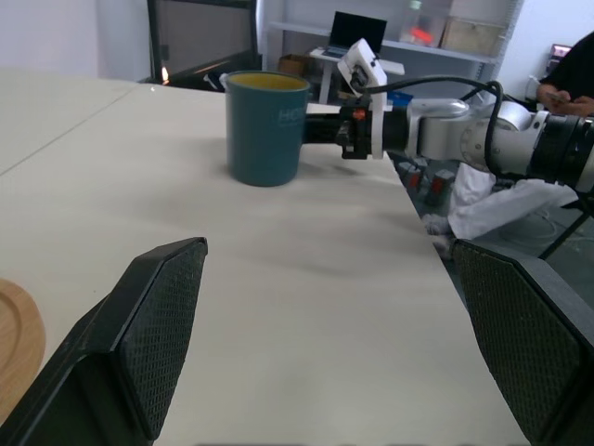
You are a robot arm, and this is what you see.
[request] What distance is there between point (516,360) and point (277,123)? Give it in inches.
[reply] Best guess: 12.5 inches.
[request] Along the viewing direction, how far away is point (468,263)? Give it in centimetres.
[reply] It's about 9.3 centimetres away.
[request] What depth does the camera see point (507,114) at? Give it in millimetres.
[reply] Roughly 340 millimetres.
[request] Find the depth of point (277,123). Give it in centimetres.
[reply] About 35.6 centimetres from the camera.
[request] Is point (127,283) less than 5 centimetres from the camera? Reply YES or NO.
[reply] NO.
